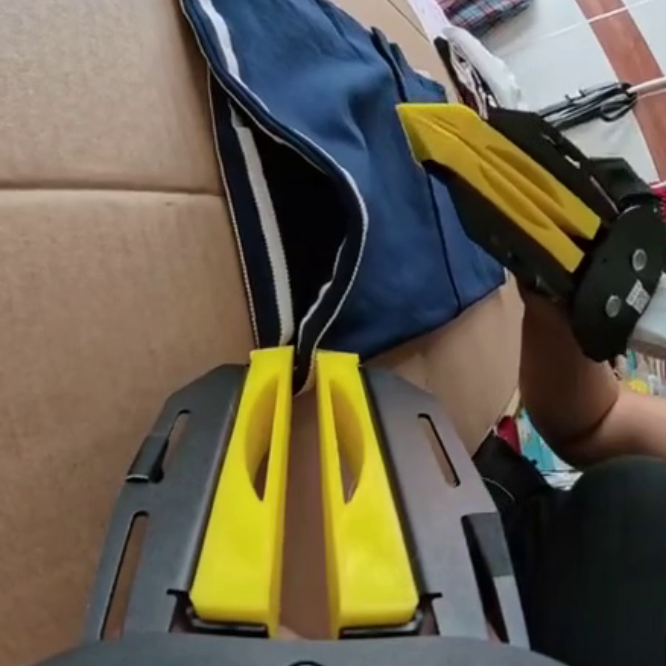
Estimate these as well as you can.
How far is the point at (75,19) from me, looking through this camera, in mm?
Maybe 222 millimeters.
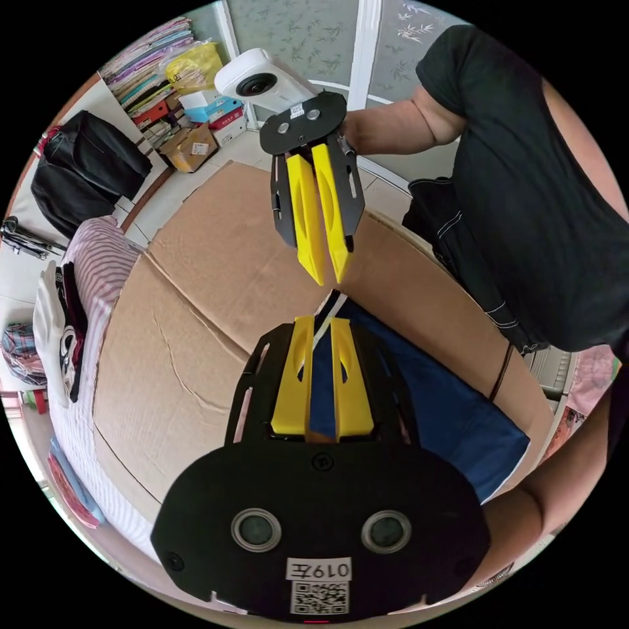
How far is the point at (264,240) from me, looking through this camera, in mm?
Maybe 336 millimeters.
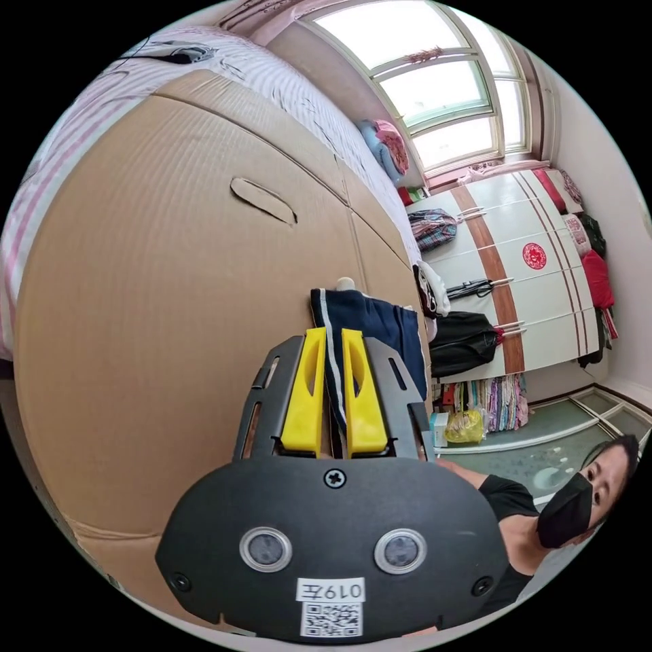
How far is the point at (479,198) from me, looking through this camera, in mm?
Maybe 2532 millimeters.
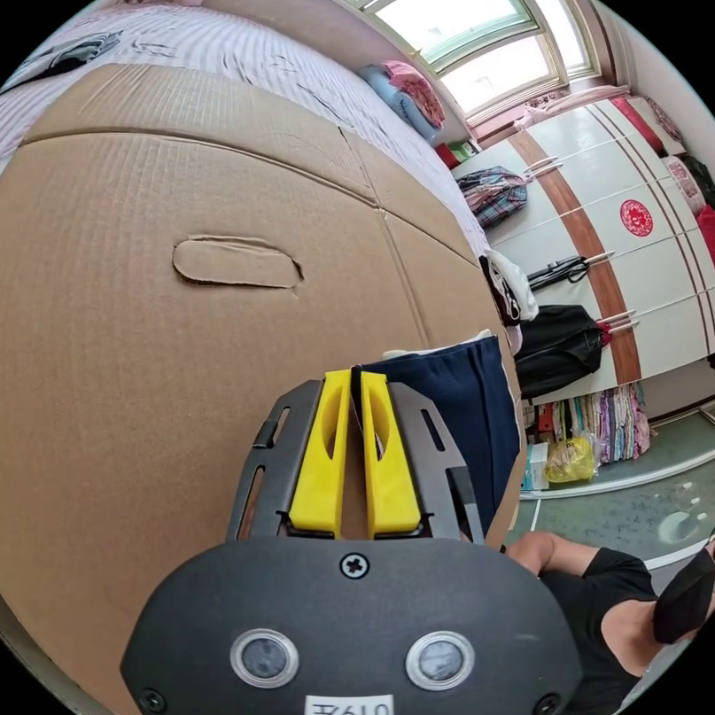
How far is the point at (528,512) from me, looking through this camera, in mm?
Maybe 2176 millimeters.
